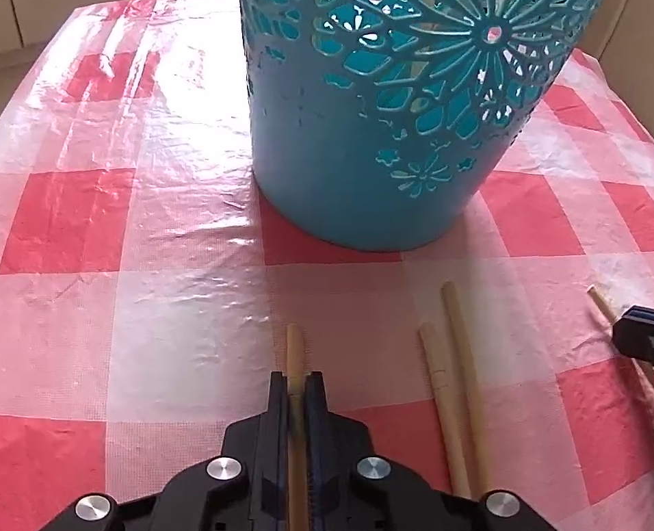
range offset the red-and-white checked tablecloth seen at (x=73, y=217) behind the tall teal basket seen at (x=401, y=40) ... 6.1 centimetres
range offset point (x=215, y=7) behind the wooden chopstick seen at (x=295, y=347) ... 13.8 centimetres
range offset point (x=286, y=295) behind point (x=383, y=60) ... 5.3 centimetres
